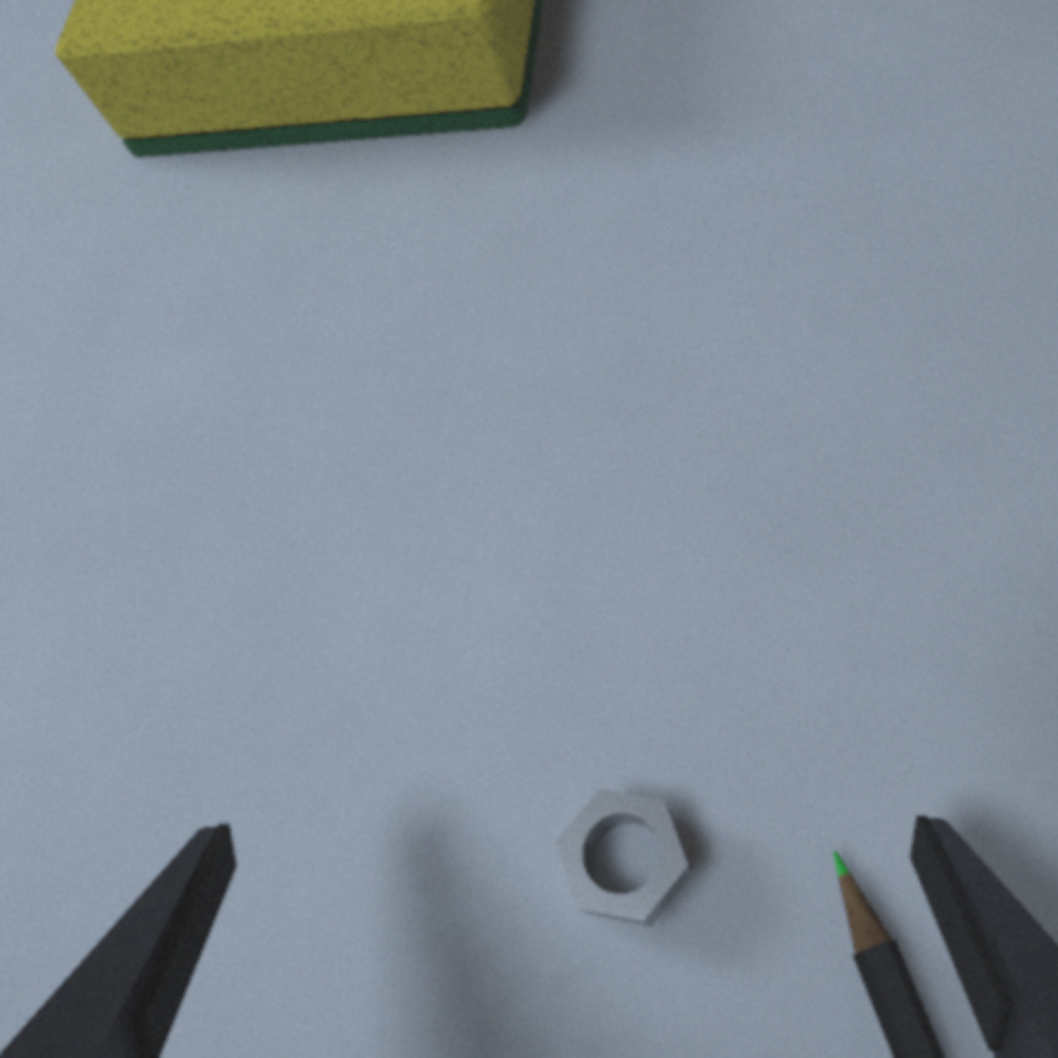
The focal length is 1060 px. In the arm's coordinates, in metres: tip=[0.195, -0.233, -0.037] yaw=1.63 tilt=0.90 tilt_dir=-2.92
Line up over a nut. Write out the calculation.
Nut: at (589, 838)
Where the gripper would land, going straight down: (612, 869)
Error right in the image ≈ -0.003 m
Error up in the image ≈ 0.003 m
Image right, in the arm's axes = (cos(yaw), sin(yaw)) = (cos(1.63), sin(1.63)) = (-0.059, 0.998)
Image up, in the arm's axes = (-sin(yaw), cos(yaw)) = (-0.998, -0.059)
Move = error right * image right + error up * image up = -0.003 * (-0.059, 0.998) + 0.003 * (-0.998, -0.059) = (-0.003, -0.003) m
New position = tip + move = (0.195, -0.233) + (-0.003, -0.003) = (0.192, -0.236) m
Length of the move = sqrt((-0.003)^2 + (-0.003)^2) = 0.004 m
Lined up before moving (within 0.02 m)? 0.004 < 0.02, so yes
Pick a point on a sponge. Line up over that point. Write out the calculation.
Sponge: at (299, 63)
Where the gripper would land, going straight down: (612, 869)
Error right in the image ≈ -0.068 m
Error up in the image ≈ 0.179 m
Image right, in the arm's axes = (cos(yaw), sin(yaw)) = (cos(1.63), sin(1.63)) = (-0.059, 0.998)
Image up, in the arm's axes = (-sin(yaw), cos(yaw)) = (-0.998, -0.059)
Move = error right * image right + error up * image up = -0.068 * (-0.059, 0.998) + 0.179 * (-0.998, -0.059) = (-0.175, -0.078) m
New position = tip + move = (0.195, -0.233) + (-0.175, -0.078) = (0.020, -0.311) m
Length of the move = sqrt((-0.175)^2 + (-0.078)^2) = 0.192 m
Lined up before moving (within 0.02 m)? 0.192 >= 0.02, so no
